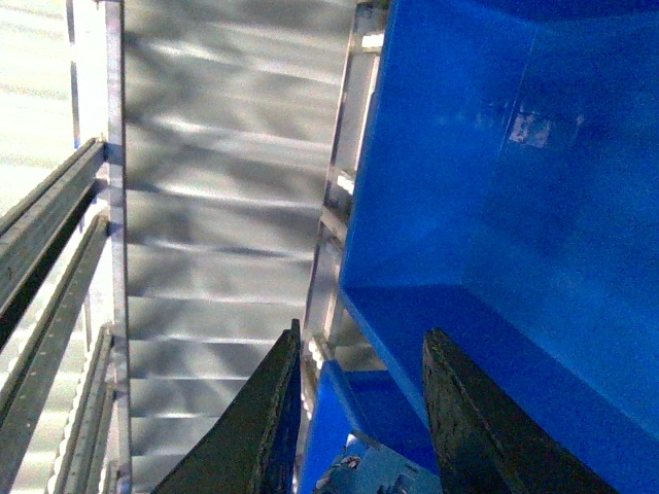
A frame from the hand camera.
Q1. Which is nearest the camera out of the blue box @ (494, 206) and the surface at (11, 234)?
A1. the surface at (11, 234)

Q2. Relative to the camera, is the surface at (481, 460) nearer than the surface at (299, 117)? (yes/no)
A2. yes

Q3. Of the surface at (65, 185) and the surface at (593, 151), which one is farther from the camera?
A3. the surface at (65, 185)

